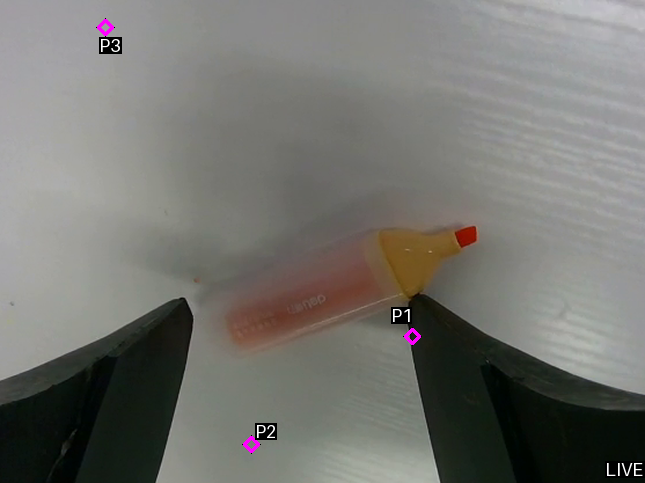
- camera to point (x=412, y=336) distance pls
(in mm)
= 146
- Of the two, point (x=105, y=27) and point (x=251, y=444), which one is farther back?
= point (x=251, y=444)
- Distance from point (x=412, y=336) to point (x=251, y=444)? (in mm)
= 91
